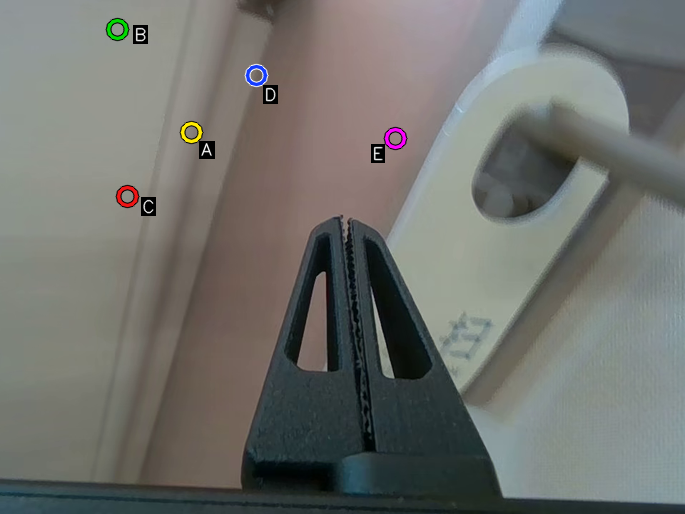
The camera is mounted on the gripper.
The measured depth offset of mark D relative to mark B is 0.15 metres.
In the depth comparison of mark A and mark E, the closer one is mark E.
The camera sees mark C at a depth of 0.51 metres.
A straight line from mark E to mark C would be 0.32 metres long.
